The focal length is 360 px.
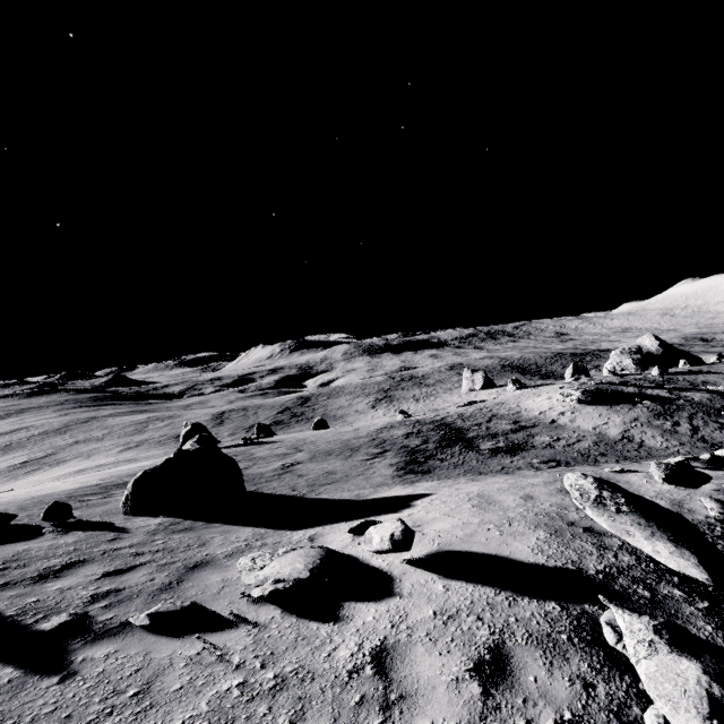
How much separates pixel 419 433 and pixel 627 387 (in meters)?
23.7

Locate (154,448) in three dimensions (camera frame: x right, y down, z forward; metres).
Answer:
(-30.55, 12.74, 53.28)

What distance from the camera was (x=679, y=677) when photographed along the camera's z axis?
7.52 feet

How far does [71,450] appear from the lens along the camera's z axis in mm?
61031

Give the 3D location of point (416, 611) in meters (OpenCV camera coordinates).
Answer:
(0.65, 2.97, 4.31)

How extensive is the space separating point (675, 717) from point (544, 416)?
92.2ft

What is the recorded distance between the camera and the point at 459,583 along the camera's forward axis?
4836mm

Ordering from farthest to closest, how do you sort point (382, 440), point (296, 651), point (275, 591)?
point (382, 440)
point (275, 591)
point (296, 651)

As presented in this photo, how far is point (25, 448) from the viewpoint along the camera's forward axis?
223 ft

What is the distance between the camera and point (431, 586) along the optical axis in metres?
4.82

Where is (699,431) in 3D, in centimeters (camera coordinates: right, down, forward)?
(2032, 419, 2178)

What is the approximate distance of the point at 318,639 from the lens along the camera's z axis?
4.04 metres

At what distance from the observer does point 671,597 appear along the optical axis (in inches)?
160

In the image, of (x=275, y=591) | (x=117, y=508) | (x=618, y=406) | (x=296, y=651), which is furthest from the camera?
(x=618, y=406)

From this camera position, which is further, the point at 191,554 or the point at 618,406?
the point at 618,406

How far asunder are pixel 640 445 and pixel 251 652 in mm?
23423

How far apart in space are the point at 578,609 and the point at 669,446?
21162 millimetres

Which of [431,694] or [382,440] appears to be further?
[382,440]

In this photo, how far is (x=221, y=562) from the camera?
6344mm

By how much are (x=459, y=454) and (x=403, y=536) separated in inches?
558

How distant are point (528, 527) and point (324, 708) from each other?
4782 mm

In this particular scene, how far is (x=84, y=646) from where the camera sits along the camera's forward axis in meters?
3.95

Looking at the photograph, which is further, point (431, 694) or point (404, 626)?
point (404, 626)
